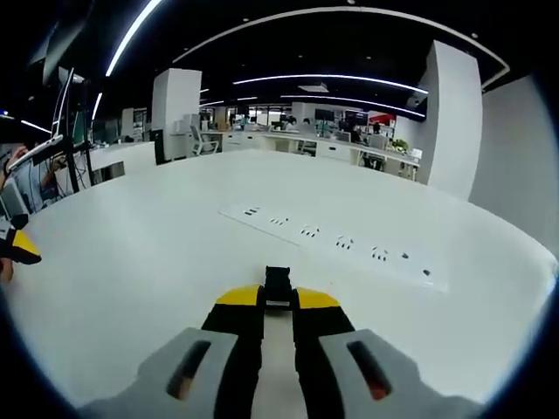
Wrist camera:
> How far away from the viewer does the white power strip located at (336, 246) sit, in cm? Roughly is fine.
approximately 19 cm
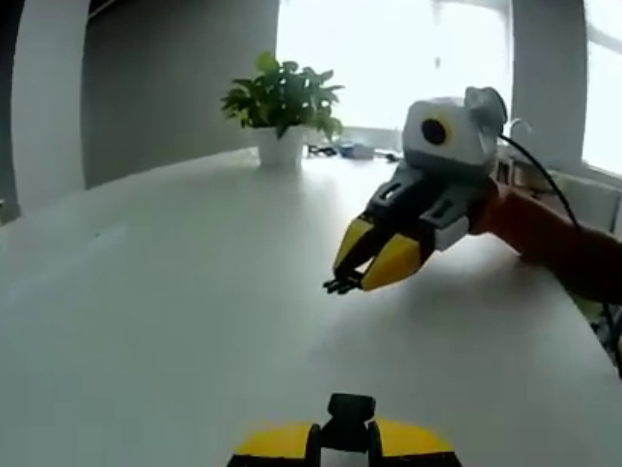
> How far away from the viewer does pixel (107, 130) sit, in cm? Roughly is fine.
approximately 252 cm
